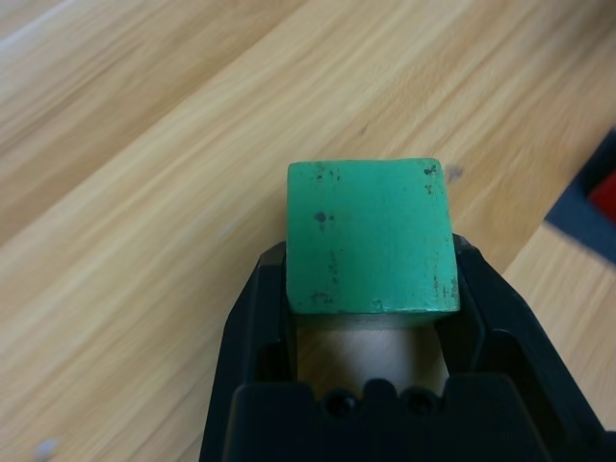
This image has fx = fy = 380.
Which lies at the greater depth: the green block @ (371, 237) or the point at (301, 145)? The point at (301, 145).
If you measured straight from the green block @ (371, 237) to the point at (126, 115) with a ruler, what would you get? 14.0cm.
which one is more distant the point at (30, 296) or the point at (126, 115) The point at (126, 115).
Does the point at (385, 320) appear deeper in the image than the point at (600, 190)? No.
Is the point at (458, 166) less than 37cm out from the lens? Yes.
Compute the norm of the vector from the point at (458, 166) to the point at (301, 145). 6.9cm.
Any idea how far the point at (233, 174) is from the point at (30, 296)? 9.3cm.
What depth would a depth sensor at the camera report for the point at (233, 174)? 16.5cm.
